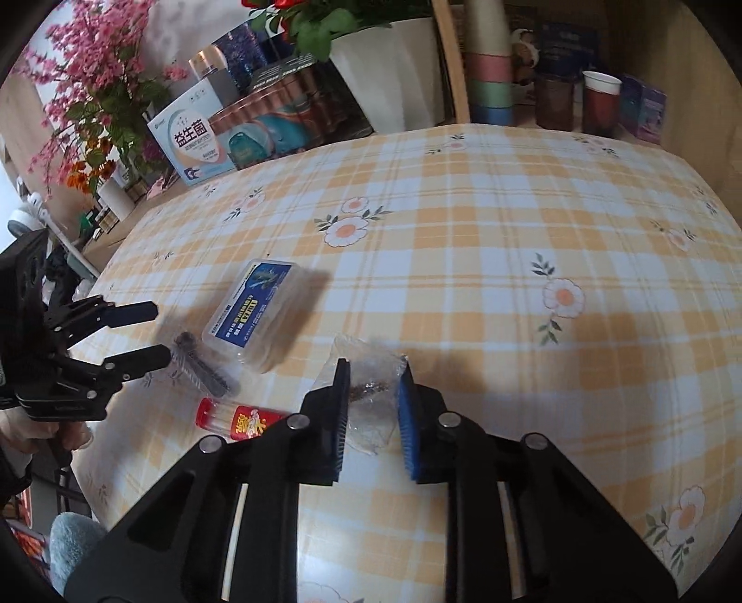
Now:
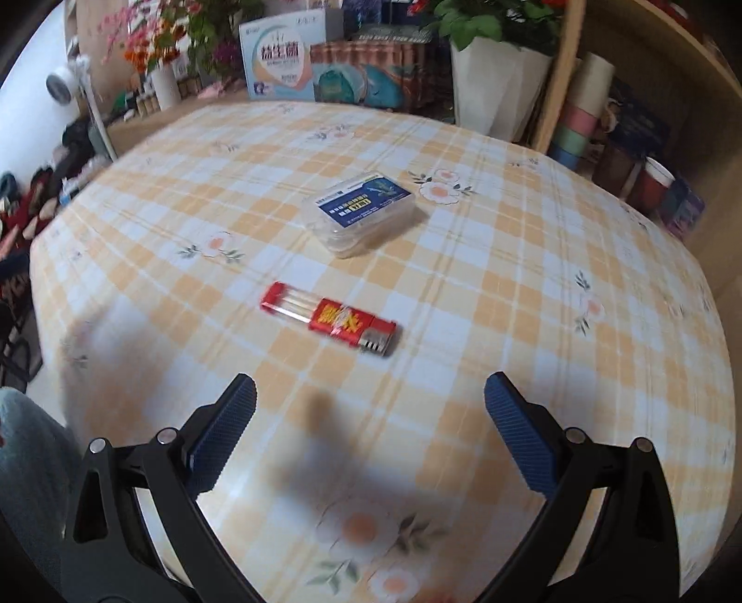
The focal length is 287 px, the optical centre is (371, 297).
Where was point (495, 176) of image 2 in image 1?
[412, 179]
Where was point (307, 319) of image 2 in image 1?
[228, 431]
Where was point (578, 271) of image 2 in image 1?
[535, 255]
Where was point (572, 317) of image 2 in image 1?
[534, 327]
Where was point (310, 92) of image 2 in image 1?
[230, 162]
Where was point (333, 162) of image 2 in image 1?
[244, 241]
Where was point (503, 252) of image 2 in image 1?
[425, 277]
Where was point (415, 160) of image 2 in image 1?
[321, 201]
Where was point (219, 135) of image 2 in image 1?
[158, 243]
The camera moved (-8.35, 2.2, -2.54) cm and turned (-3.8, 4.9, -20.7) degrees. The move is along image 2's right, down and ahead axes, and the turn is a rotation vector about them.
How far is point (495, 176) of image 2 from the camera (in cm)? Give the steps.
Match in image 1: (412, 179)
Lens distortion: too large to triangulate
Depth by eye ≈ 28.8 cm
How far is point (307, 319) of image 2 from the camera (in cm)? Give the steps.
Match in image 1: (228, 431)
Lens distortion: too large to triangulate
Depth by eye ≈ 16.9 cm
